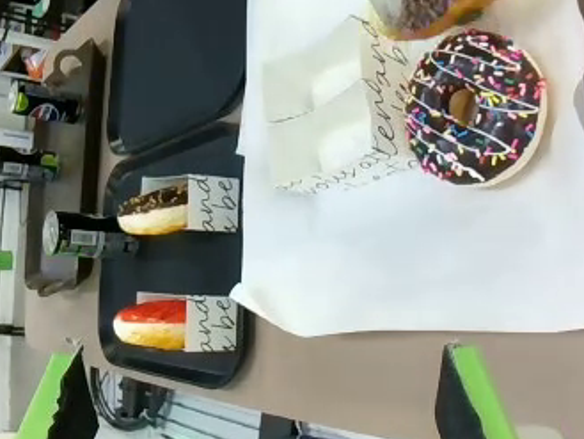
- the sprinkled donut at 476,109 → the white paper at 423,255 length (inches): 4.0
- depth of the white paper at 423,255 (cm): 41.7
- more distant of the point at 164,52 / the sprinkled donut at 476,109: point at 164,52
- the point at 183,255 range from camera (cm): 65.4
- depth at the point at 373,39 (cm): 42.6
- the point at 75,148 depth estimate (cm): 89.0
